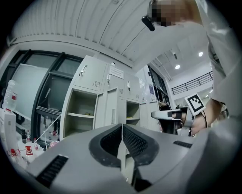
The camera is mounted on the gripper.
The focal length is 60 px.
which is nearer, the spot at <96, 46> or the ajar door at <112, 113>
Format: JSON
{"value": "ajar door at <112, 113>"}

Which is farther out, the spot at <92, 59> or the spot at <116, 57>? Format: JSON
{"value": "spot at <116, 57>"}

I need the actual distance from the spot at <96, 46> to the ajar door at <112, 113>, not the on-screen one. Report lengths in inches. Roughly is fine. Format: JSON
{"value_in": 70}

